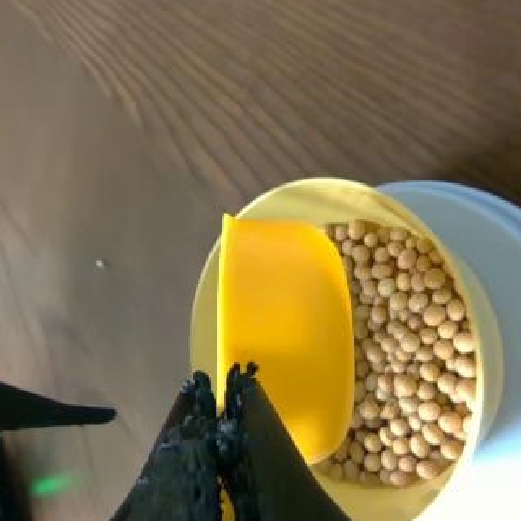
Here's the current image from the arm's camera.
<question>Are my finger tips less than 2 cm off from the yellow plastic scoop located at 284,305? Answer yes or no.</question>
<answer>no</answer>
